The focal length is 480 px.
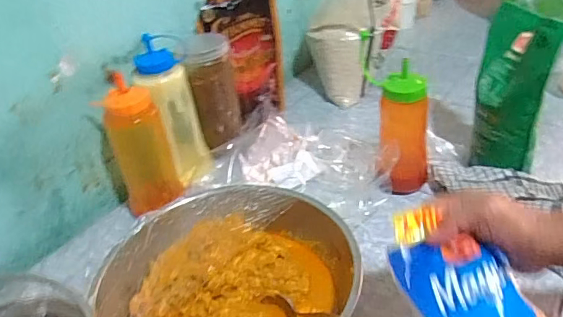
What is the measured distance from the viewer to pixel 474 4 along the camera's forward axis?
54.48 inches

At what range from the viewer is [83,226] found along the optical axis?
0.768m

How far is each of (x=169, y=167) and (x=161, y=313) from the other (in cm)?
24.4

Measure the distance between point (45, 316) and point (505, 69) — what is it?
25.83 inches

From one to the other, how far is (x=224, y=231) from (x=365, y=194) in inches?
8.87

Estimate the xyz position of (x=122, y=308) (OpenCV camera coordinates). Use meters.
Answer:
(-0.170, 0.161, 0.512)

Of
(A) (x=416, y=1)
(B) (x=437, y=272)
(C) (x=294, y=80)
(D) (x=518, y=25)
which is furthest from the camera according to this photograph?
(A) (x=416, y=1)

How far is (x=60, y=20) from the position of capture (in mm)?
645

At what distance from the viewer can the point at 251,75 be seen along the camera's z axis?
88.8 centimetres

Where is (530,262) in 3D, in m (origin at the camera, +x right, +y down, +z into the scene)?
(0.213, 0.089, 0.409)

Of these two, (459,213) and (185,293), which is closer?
(459,213)

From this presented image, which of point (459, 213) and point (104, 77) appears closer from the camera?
point (459, 213)

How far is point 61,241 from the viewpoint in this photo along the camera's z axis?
29.00 inches

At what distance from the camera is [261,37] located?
883mm

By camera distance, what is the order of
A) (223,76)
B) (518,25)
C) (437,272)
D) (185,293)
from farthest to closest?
(223,76), (518,25), (185,293), (437,272)

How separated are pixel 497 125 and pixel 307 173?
28.8 centimetres

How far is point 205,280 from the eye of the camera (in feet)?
1.810

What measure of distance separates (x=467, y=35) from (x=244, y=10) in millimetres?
640

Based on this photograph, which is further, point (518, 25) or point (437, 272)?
point (518, 25)

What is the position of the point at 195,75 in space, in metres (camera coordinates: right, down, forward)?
(-0.141, -0.136, 0.779)

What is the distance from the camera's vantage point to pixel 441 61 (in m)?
1.069

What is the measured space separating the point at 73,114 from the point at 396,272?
0.517 m

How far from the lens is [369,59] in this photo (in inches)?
37.16
